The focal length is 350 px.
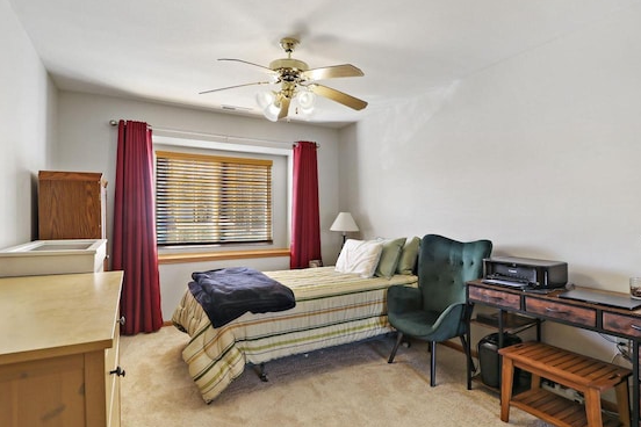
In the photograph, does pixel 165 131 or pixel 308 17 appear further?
pixel 165 131

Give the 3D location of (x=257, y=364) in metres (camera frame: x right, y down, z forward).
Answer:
(-0.48, 1.16, 2.69)

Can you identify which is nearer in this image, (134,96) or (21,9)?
(21,9)

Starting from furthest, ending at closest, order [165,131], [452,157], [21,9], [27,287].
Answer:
[165,131], [452,157], [21,9], [27,287]

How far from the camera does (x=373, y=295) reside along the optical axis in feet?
10.3

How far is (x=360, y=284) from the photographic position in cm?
315

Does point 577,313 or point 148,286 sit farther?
point 148,286

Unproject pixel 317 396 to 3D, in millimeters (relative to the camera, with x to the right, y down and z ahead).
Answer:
(-18, 1287, 2457)

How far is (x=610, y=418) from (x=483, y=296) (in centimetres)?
99

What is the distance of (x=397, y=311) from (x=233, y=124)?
2990 mm

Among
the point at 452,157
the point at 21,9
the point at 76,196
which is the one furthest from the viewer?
the point at 452,157

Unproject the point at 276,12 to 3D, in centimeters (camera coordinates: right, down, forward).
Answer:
(-27, -125, 224)

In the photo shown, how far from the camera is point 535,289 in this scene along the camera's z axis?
2.22 metres

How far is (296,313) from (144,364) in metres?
1.41

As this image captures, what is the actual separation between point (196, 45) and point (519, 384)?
11.1 feet

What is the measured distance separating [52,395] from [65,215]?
7.48 ft

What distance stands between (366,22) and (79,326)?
7.52 ft

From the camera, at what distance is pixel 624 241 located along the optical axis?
2168 mm

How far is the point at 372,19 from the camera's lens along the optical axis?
2.31 metres

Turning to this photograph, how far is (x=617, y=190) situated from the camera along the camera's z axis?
221 centimetres

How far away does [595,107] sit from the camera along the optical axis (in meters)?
2.33

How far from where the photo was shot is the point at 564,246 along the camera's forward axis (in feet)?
8.18

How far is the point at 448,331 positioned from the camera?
8.49 ft
